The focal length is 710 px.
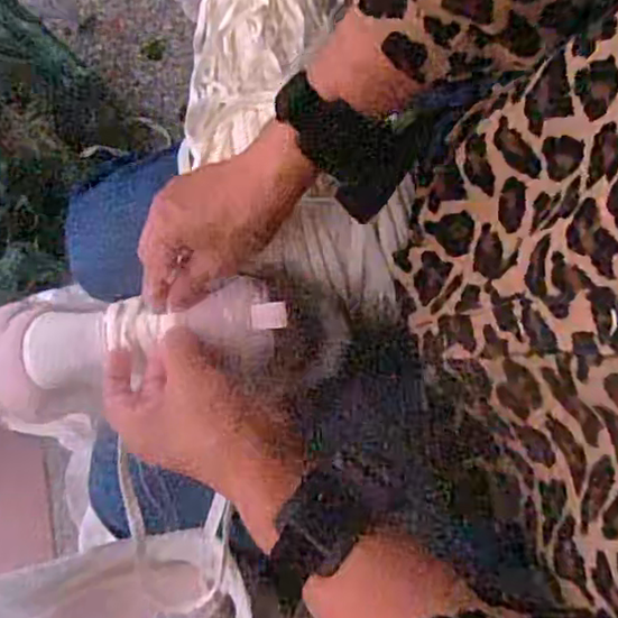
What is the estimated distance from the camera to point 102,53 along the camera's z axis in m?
0.909

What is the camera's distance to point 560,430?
362mm

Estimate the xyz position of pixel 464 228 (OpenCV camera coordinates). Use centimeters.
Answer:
(8.6, -4.9, 41.5)

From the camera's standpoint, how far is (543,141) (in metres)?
0.330

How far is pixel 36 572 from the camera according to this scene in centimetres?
43.3

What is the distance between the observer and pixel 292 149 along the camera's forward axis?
1.225 ft

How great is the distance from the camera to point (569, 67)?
29.7 centimetres

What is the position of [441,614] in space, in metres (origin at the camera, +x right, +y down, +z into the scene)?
(0.052, 0.122, 0.337)

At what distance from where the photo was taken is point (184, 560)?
0.512 meters

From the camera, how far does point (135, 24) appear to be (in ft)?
3.035

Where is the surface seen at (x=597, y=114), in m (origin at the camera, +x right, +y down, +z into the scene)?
(0.114, -0.080, 0.292)

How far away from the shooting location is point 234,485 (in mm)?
376
